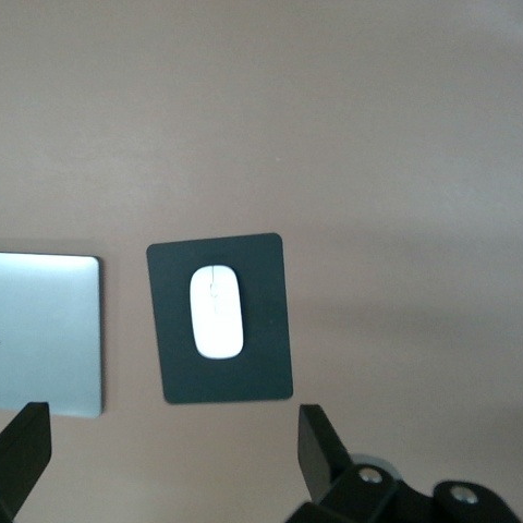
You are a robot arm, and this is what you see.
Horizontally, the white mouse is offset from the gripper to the right.
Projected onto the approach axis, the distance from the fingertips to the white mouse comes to 32.7 cm.
